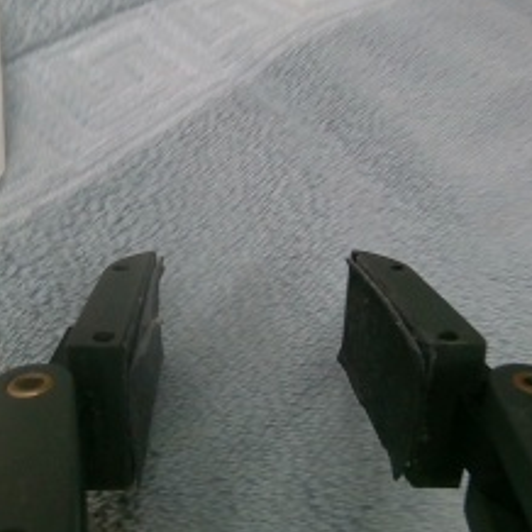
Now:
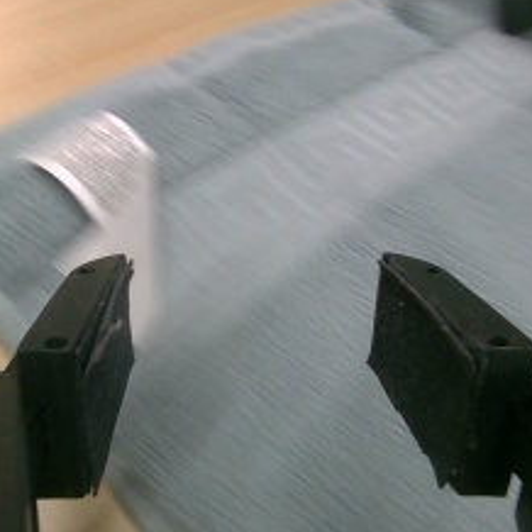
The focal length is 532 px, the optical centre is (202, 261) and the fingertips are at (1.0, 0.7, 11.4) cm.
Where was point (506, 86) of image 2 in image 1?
out of view
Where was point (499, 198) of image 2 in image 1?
[412, 59]
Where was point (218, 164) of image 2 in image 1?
[92, 28]
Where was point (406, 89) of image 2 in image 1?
out of view
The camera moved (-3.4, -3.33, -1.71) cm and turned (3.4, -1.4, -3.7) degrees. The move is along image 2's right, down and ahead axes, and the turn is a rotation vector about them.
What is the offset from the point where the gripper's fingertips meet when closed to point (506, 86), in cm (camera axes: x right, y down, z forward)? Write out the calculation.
Same point in image 1: out of view, so can't triangulate
Depth ~ 26.6 cm
Right of the camera ~ 15.3 cm
Down from the camera ~ -8.9 cm
From the fingertips = (right, down, depth) - fingertips = (15.3, -8.9, 26.6) - (1.0, 0.7, 11.4) = (14.3, -9.6, 15.2) cm
Between the fingers? no
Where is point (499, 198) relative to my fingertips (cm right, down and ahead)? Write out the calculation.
Same point in image 1: (412, 59)
Lens distortion: small
Corrected for the turn = (412, 59) rotated by (-3.4, 1.4, 3.7) degrees = (434, 107)
Parallax in y = 107 - 198 = -91 px
Pixels from centre = 107 - 261 = -154 px
Depth = (focal length * move down - pixels from centre * move ahead) / parallax = (532 * (-3.33) - (-154) * (-1.71)) / (-91) = (-1771.56 - 263.34) / (-91) = -2034.9 / (-91) = 22.4 cm
Right of the camera = (x - centre x) * depth / focal length = (499 - 202) * 22.4 / 532 = 12.5 cm
Down from the camera = (y - centre y) * depth / focal length = (198 - 261) * 22.4 / 532 = -2.7 cm
From the fingertips = (right, down, depth) - fingertips = (12.5, -2.7, 22.4) - (1.0, 0.7, 11.4) = (11.5, -3.4, 11.0) cm
Between the fingers? no
